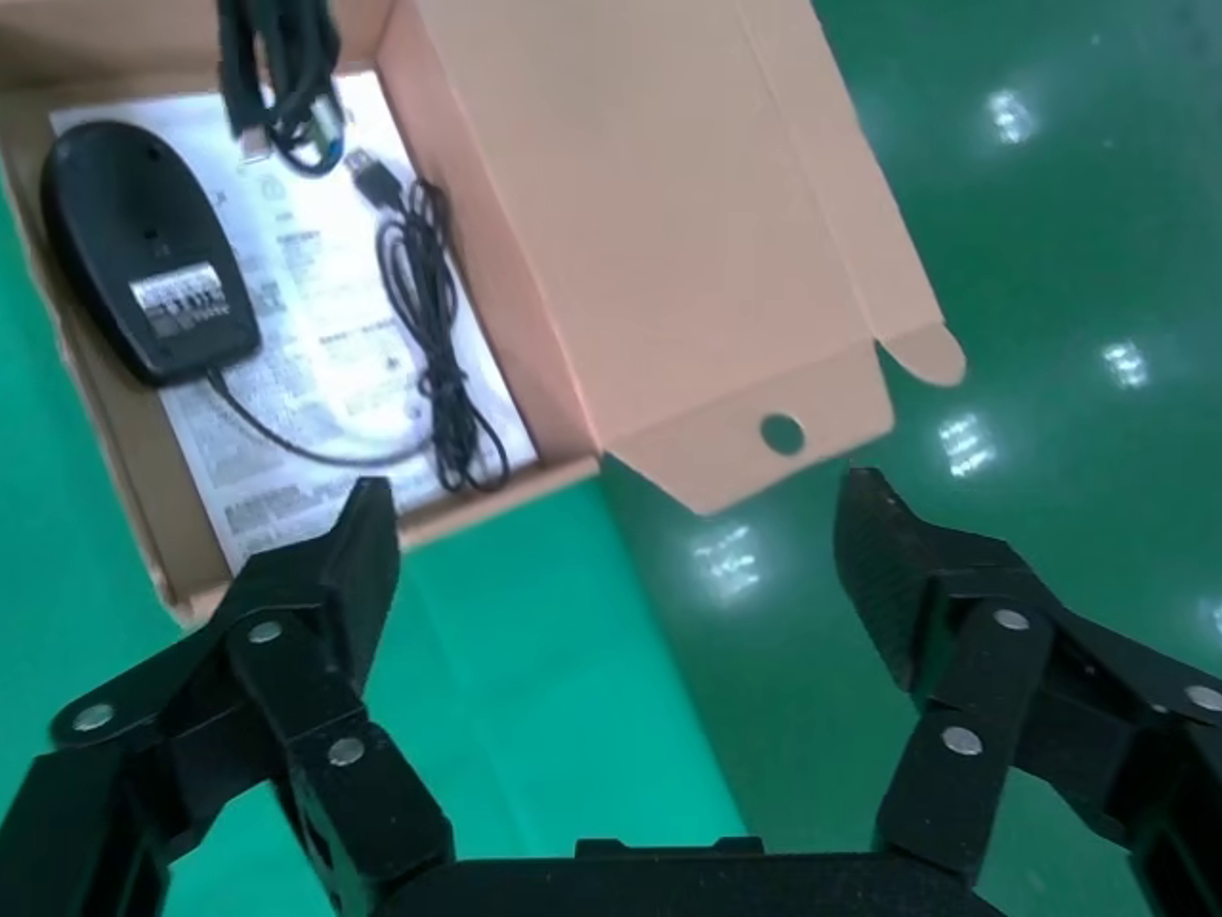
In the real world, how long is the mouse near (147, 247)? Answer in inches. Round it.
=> 4 in
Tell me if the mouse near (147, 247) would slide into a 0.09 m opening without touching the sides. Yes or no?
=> yes
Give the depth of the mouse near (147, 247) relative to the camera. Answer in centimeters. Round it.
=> 33 cm
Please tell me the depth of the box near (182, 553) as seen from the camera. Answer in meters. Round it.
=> 0.34 m
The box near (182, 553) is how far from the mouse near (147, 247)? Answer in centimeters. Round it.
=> 12 cm
